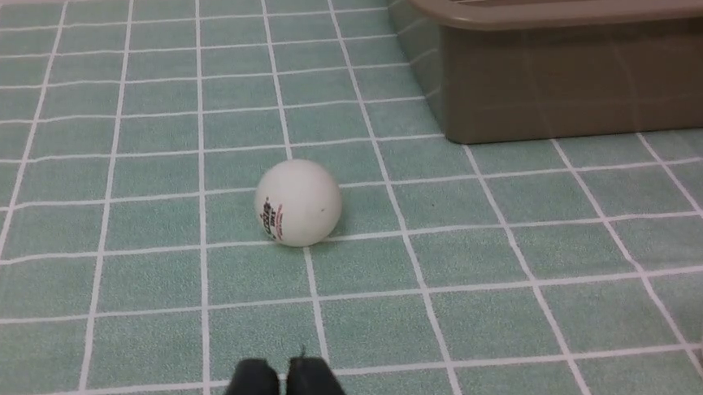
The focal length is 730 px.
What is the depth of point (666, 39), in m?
0.343
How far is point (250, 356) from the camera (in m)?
0.291
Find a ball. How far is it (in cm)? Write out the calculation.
Position in the image: (297, 190)
Edge pixels: (254, 203), (341, 203)
Span in the image = 341 - 254 = 87 px
Physical span ≈ 3.8 cm
Distance from the camera = focal length × physical span / span in the image = 730 × 3.8 / 87 = 31.9 cm
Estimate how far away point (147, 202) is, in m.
0.363
